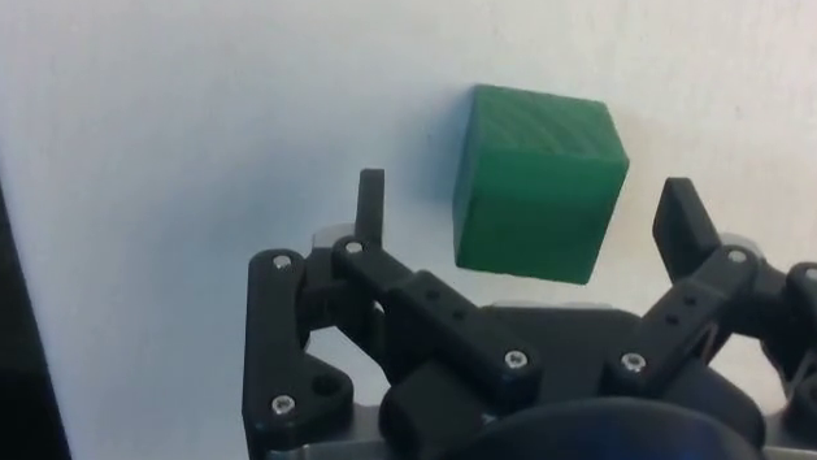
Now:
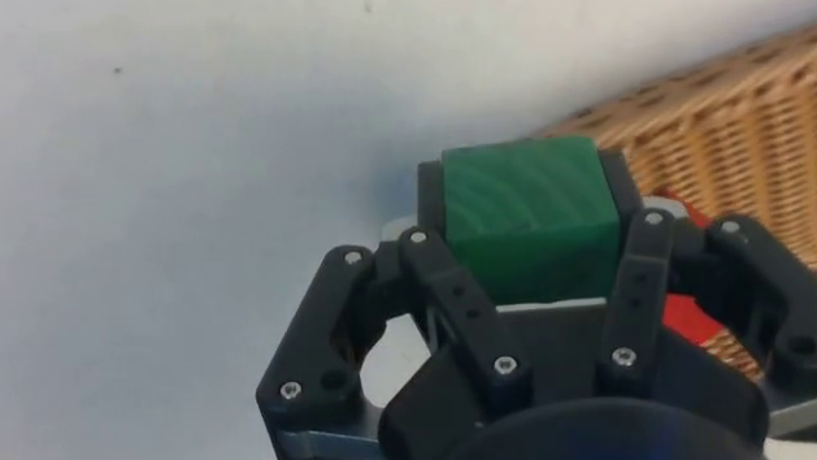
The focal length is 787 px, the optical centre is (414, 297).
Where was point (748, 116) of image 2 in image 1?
out of view
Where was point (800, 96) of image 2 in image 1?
out of view
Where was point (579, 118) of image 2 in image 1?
out of view
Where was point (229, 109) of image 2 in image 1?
hidden
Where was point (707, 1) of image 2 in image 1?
out of view
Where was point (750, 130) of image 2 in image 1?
out of view
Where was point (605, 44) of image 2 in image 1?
out of view
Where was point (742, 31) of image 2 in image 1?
out of view
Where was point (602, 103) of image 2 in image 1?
out of view
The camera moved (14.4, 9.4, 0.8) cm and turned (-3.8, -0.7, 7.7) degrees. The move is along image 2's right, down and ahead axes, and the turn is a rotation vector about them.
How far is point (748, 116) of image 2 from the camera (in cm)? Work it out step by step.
Same point in image 1: out of view, so can't triangulate
Estimated depth ~ 37.2 cm
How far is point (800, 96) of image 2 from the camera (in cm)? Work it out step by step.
Same point in image 1: out of view, so can't triangulate
Estimated depth ~ 36.6 cm
